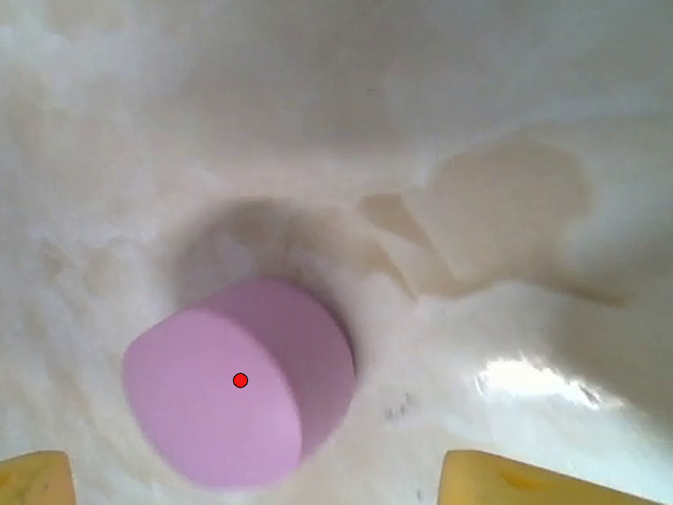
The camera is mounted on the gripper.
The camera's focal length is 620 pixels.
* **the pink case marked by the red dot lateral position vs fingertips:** left by 0.3 centimeters
